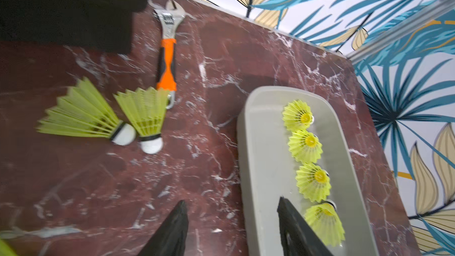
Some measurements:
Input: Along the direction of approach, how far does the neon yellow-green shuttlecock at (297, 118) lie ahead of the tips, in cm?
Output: 26.2
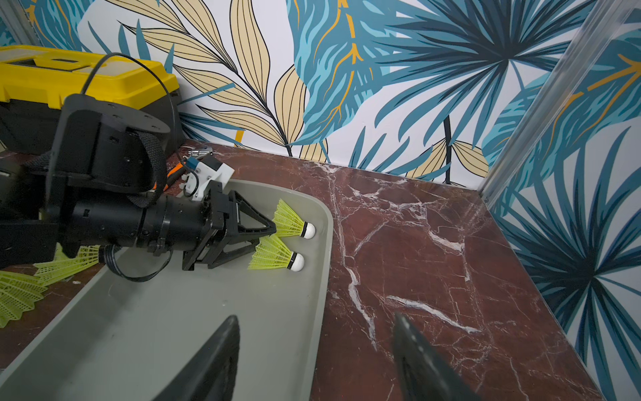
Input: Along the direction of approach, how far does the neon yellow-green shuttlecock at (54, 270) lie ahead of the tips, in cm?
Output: 15.7
